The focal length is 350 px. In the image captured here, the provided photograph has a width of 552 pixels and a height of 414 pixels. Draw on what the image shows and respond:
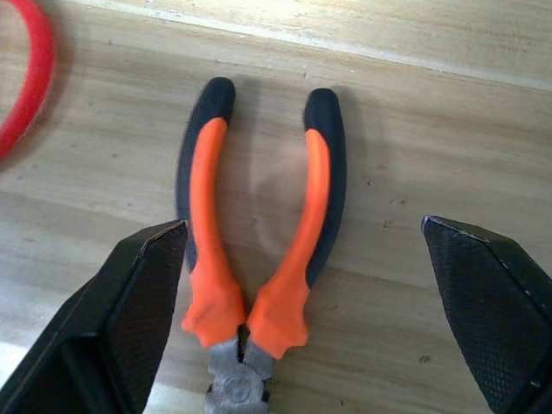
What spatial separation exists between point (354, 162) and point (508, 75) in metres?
0.072

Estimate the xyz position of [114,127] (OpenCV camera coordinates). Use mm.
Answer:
(-67, -33, 140)

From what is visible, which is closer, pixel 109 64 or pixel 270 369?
pixel 270 369

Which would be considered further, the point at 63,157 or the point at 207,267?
the point at 63,157

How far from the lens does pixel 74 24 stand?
0.142 metres

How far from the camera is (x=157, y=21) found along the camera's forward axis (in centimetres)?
14.2

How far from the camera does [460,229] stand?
0.085m

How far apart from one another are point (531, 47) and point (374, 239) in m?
0.100

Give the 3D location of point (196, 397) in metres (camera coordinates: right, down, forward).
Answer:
(-0.031, 0.075, 0.134)

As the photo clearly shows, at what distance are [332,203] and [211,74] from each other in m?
0.074

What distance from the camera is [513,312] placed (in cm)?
6.6

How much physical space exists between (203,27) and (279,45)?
33mm

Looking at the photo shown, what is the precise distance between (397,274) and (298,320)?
4.4 cm

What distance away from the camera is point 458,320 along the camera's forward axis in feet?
0.275

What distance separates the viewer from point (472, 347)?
7.8 cm

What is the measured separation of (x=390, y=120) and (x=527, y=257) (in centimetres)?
8.1

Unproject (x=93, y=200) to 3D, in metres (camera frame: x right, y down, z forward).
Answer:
(-0.074, -0.003, 0.138)

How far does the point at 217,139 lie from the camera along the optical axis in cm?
12.1

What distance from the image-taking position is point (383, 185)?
135 millimetres

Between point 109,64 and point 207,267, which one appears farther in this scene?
point 109,64

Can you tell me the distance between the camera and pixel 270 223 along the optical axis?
5.30 inches
